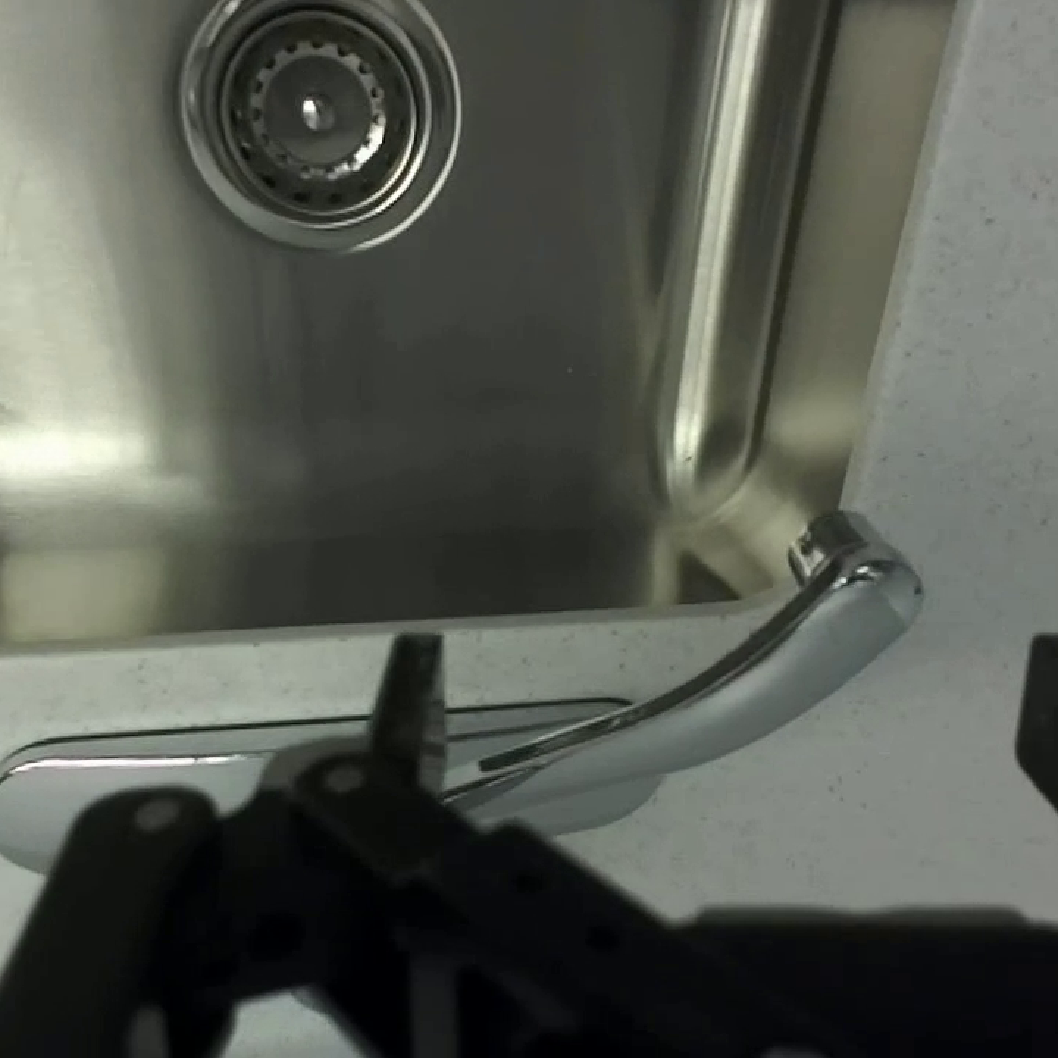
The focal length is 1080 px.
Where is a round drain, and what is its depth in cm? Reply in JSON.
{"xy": [321, 100], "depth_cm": 48.0}
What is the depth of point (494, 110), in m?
0.488
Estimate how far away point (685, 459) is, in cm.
54.6
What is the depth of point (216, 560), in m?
0.484
